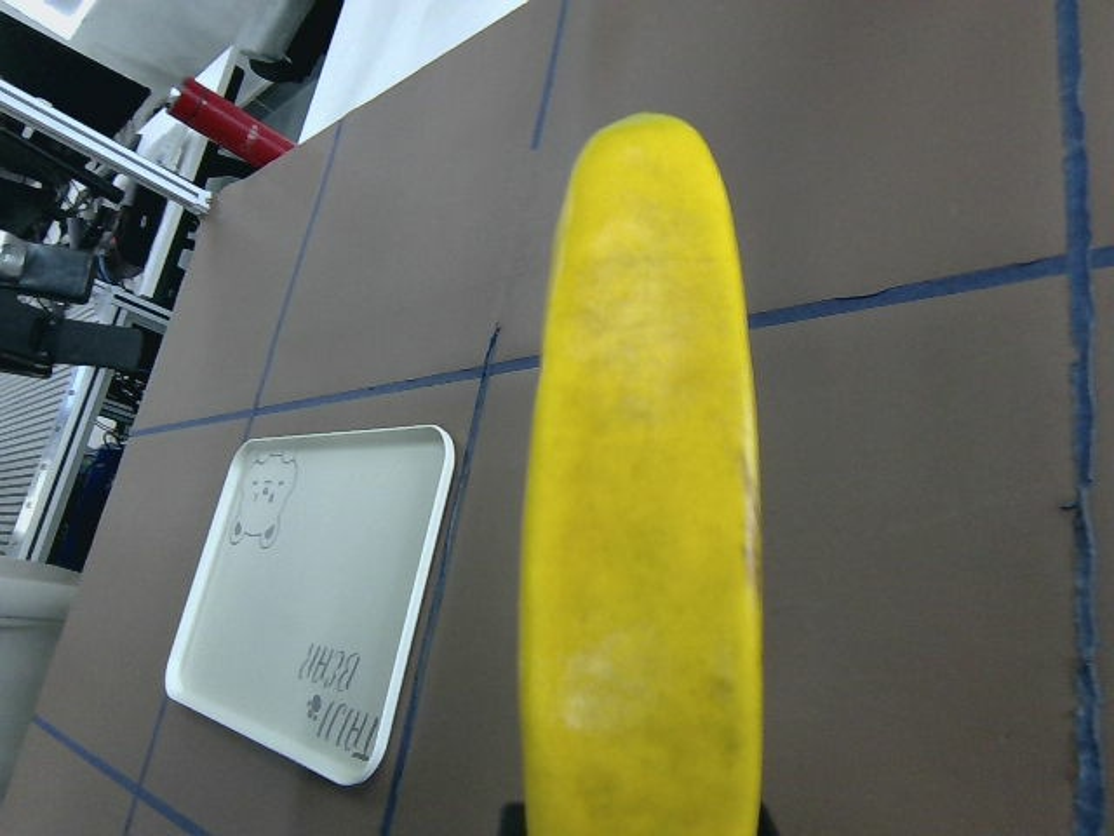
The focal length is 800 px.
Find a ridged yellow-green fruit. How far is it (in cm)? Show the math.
Position in the image: (639, 539)
Endpoints: (530, 475), (756, 475)
Span in pixels = 756 − 530 = 226 px
True span ≈ 3.5 cm
Distance from the camera = focal length × true span / span in pixels = 800 × 3.5 / 226 = 12.4 cm
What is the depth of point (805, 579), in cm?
39.3
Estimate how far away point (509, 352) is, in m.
0.62
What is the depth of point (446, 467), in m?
0.61
